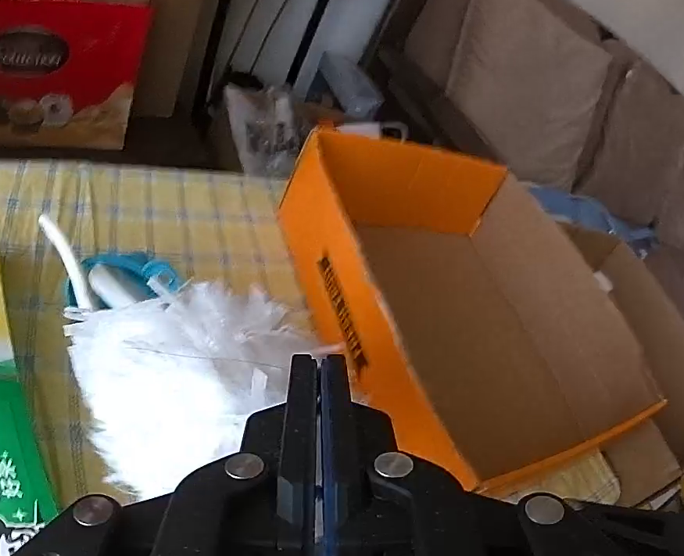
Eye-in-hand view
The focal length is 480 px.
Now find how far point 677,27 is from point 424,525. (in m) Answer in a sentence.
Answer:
The 3D distance between point 424,525 and point 677,27 comes to 2.153 m.
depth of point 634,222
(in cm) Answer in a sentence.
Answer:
From the lens, point 634,222 is about 149.7 cm away.
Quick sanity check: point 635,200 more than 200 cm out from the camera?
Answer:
No
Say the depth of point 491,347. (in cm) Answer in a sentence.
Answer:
Looking through the camera, point 491,347 is about 42.9 cm away.
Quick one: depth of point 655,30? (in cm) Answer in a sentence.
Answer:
Point 655,30 sits 138.4 cm from the camera.
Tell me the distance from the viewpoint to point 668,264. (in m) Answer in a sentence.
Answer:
Looking through the camera, point 668,264 is about 1.415 m away.
